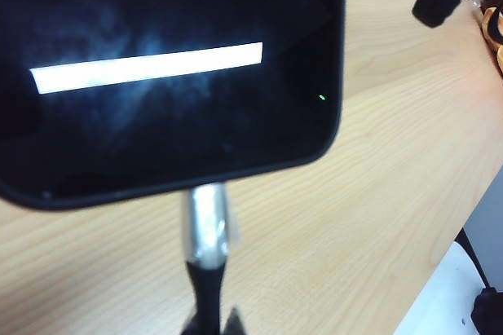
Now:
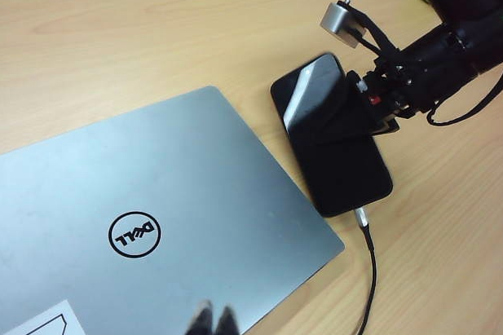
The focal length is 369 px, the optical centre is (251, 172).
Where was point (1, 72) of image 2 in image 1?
out of view
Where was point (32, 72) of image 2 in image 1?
out of view
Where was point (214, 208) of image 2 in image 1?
out of view
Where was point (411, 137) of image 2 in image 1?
[381, 8]
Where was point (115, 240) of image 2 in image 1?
out of view
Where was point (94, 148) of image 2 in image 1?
out of view
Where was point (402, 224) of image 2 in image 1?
[359, 85]
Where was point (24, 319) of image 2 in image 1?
out of view
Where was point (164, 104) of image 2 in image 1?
out of view
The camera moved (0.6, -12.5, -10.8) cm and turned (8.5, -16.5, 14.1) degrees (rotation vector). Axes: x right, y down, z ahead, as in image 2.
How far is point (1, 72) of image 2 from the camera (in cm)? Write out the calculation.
In image 1: out of view, so can't triangulate
Depth: about 36.5 cm
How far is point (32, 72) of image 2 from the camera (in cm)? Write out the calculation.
In image 1: out of view, so can't triangulate
Depth: about 37.7 cm
